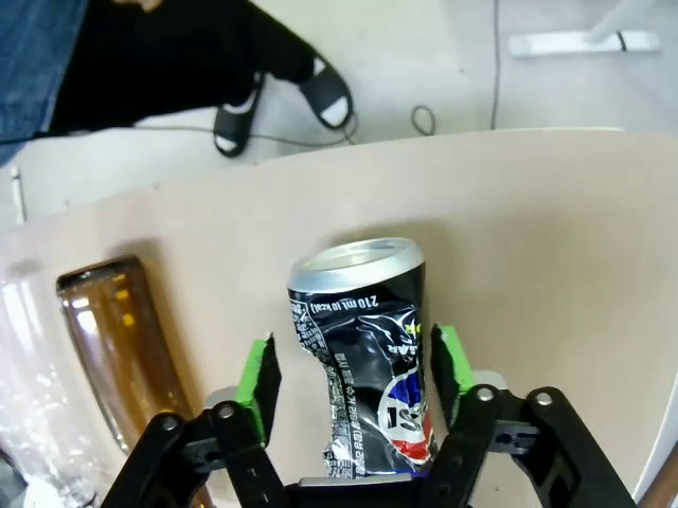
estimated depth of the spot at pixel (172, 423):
9.4 cm.
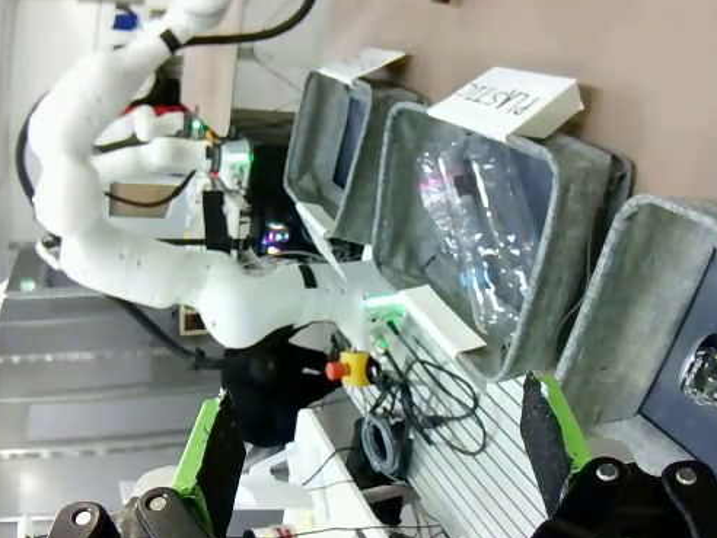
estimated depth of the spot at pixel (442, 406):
84.3 cm.
